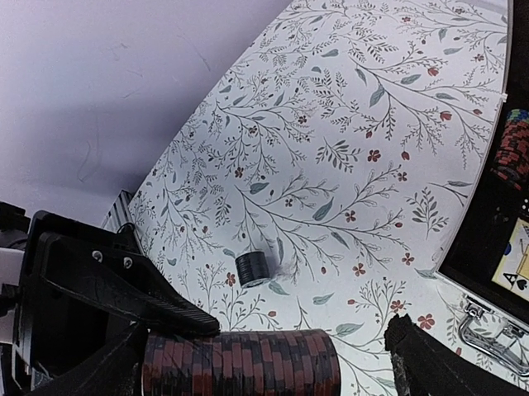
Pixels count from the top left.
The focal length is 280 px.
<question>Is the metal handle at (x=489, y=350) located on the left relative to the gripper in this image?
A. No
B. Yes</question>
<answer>A</answer>
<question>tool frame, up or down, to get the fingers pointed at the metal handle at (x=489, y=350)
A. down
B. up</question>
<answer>A</answer>
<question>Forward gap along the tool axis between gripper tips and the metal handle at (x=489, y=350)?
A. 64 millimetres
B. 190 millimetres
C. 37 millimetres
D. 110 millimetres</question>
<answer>C</answer>
